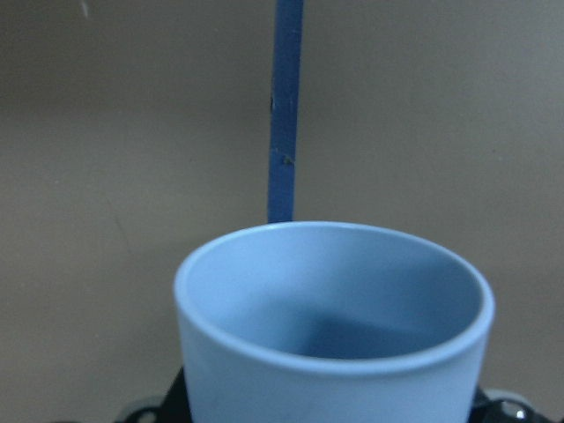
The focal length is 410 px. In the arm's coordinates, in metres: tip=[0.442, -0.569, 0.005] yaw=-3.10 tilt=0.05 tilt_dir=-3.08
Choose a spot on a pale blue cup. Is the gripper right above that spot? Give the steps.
Pale blue cup: at (334, 345)
Spot straight below the gripper: (313, 358)
Offset right in the picture ≈ 0.008 m
Offset up in the picture ≈ 0.005 m
Picture right, in the arm's axes = (cos(yaw), sin(yaw)) = (cos(-3.10), sin(-3.10)) = (-0.999, -0.042)
Picture up, in the arm's axes = (-sin(yaw), cos(yaw)) = (0.042, -0.999)
Move = offset right × picture right + offset up × picture up = 0.008 × (-0.999, -0.042) + 0.005 × (0.042, -0.999) = (-0.008, -0.005) m
New position = tip + move = (0.442, -0.569) + (-0.008, -0.005) = (0.434, -0.574) m
Length of the move = √((-0.008)² + (-0.005)²) = 0.009 m
Lined up (within 0.02 m)? 0.009 < 0.02, so yes
